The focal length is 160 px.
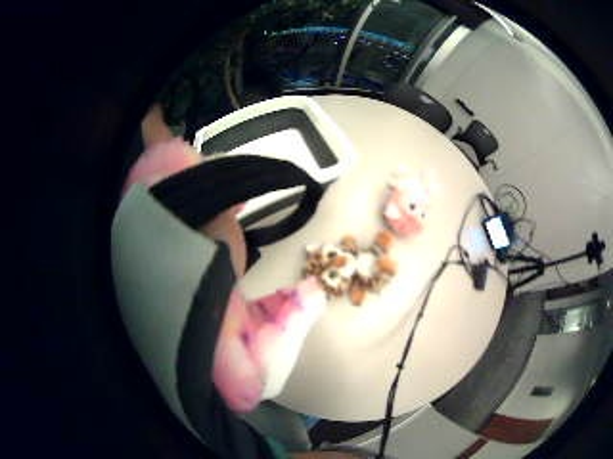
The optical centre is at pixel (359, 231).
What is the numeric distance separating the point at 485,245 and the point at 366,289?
0.47 m

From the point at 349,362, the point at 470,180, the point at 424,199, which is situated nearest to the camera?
the point at 349,362

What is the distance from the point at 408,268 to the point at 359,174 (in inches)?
10.40

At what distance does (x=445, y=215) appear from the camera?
0.43m

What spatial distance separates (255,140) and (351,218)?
348 millimetres

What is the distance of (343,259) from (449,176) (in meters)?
0.50

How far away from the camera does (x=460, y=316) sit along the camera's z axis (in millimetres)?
333

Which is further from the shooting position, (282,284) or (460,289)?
(460,289)

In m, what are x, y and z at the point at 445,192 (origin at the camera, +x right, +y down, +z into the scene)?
(0.287, -0.131, 0.464)

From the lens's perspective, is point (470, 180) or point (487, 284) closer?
point (487, 284)

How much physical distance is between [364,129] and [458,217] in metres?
0.44

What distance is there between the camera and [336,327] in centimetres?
26.3

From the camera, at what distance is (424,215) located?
0.32 meters

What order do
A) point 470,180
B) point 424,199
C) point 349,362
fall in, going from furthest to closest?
point 470,180, point 424,199, point 349,362

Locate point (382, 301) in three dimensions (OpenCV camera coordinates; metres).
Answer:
(0.047, 0.144, 0.301)

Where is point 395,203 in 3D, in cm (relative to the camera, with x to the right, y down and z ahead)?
(7.6, -5.8, 32.1)

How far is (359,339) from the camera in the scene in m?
0.26

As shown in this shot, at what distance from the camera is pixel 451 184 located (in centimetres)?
48.8

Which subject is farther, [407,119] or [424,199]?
[407,119]

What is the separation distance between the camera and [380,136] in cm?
48.2

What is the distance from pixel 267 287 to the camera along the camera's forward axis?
0.852 feet

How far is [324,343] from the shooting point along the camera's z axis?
0.25 meters

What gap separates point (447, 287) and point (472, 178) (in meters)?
0.51
